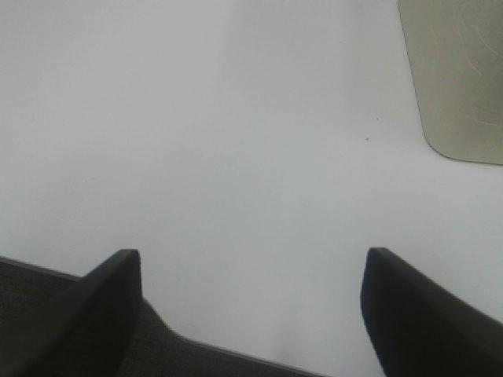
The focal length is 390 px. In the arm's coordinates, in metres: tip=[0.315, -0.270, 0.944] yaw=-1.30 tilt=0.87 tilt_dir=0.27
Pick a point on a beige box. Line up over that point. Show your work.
Beige box: at (460, 79)
Where the gripper would land: (247, 346)
Error right in the picture ~ 0.193 m
Error up in the picture ~ 0.216 m
Picture right, in the arm's axes = (cos(yaw), sin(yaw)) = (cos(-1.30), sin(-1.30)) = (0.267, -0.964)
Picture up, in the arm's axes = (-sin(yaw), cos(yaw)) = (0.964, 0.267)
Move = error right * picture right + error up * picture up = 0.193 * (0.267, -0.964) + 0.216 * (0.964, 0.267) = (0.260, -0.128) m
Goal = tip + move = (0.315, -0.270) + (0.260, -0.128) = (0.575, -0.398) m
Distance to move = sqrt(0.260**2 + (-0.128)**2) = 0.290 m
Lined up before moving (within 0.02 m)? 0.290 >= 0.02, so no
